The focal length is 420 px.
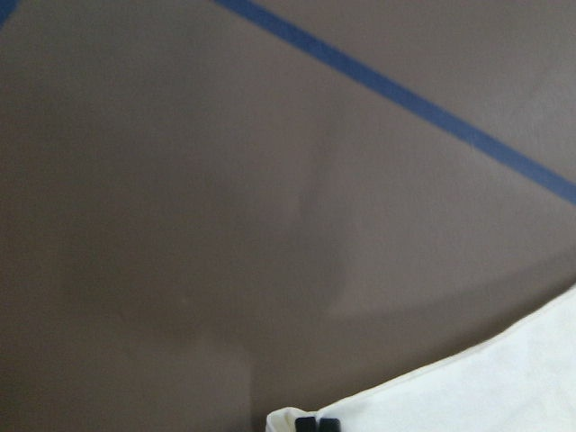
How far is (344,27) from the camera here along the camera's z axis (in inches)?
8.57

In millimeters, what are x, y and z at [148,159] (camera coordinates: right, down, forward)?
(-68, -29, 206)

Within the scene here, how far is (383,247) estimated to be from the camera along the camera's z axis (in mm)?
210

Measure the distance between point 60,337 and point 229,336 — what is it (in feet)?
0.265

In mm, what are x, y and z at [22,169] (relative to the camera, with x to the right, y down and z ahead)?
(-129, -24, 202)

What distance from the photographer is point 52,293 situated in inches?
7.91

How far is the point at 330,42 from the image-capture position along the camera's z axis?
0.216 m

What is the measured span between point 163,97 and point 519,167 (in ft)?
0.613

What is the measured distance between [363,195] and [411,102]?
0.056 metres

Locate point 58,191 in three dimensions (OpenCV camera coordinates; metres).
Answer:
(-0.111, -0.013, 0.203)

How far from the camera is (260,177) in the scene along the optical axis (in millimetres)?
208

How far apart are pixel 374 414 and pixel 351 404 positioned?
0.042 ft

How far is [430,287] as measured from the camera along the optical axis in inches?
8.32

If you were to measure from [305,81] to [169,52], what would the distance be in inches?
2.73

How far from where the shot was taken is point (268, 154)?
209 mm

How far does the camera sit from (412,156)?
0.216 metres

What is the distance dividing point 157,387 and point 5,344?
0.244 feet

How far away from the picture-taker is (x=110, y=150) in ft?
0.674
